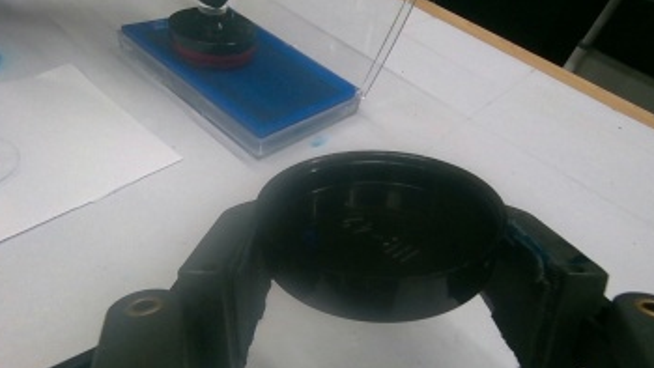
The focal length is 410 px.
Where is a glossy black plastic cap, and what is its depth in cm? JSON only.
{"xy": [382, 221], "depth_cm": 9.2}
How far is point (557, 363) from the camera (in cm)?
7.3
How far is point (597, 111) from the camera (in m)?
0.352
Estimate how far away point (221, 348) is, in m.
0.068
